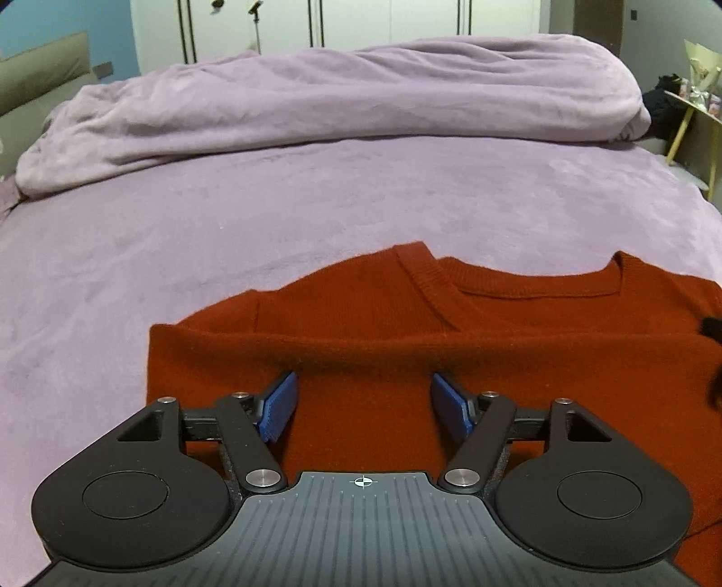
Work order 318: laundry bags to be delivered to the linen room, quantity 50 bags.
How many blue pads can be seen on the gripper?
There are two blue pads.

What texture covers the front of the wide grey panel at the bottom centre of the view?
It is covered in narrow parallel ridges.

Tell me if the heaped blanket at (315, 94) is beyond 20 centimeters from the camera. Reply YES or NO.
YES

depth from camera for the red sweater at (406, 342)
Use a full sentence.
The camera sees the red sweater at (406, 342) at a depth of 15 centimeters.

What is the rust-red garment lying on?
A pale purple bedspread

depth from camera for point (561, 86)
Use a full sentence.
From the lens, point (561, 86) is about 45 centimeters away.

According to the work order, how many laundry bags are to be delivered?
50 bags

